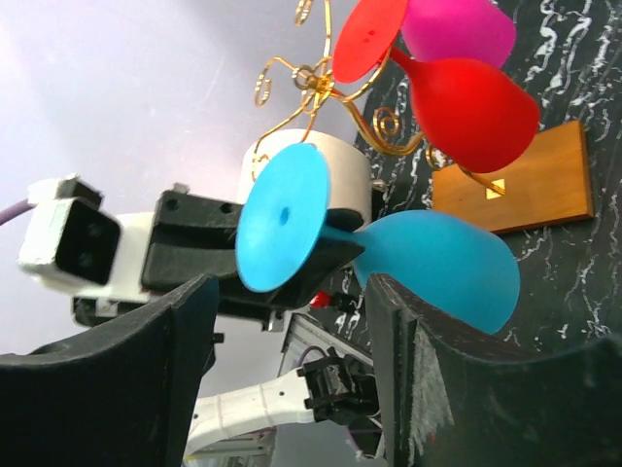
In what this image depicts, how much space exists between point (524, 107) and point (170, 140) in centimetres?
58.5

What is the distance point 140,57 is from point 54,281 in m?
0.581

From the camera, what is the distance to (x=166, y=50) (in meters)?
0.671

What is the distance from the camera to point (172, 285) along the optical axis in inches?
8.34

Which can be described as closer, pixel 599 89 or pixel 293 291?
pixel 293 291

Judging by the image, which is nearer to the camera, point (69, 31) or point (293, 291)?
point (293, 291)

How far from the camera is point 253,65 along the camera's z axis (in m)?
0.752

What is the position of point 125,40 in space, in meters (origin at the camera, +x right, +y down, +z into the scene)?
(-0.314, -0.332, 0.638)

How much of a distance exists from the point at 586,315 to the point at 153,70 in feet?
2.410

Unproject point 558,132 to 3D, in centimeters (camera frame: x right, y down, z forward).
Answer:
(30.2, -12.8, 46.3)

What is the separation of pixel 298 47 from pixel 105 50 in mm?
368

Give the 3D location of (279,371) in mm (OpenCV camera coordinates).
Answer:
(-74, 308, 878)

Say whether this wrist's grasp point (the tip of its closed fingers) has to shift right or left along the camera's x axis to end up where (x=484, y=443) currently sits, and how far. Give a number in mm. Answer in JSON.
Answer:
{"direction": "right", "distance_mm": 37}

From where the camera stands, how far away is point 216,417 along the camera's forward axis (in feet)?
1.662

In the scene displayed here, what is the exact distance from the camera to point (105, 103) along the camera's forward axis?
2.089ft

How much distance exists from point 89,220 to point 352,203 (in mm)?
448

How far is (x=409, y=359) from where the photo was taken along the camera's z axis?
9.5cm

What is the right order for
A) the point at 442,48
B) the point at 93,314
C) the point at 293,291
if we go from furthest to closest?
the point at 442,48 > the point at 93,314 > the point at 293,291

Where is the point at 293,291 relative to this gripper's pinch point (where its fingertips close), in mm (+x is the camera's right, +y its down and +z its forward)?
(-3, 18, 95)

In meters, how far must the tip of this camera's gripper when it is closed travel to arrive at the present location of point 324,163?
0.054

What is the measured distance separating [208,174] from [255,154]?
14.6 centimetres

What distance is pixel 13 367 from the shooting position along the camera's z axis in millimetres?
45

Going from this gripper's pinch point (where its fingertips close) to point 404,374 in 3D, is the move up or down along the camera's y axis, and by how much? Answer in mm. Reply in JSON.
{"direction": "down", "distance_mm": 19}

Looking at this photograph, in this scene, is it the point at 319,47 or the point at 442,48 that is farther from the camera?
the point at 319,47

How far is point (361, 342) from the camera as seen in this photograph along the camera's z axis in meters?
0.683

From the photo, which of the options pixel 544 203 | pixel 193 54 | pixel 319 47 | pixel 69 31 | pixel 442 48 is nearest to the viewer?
pixel 442 48

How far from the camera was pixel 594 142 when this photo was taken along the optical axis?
44.6 centimetres
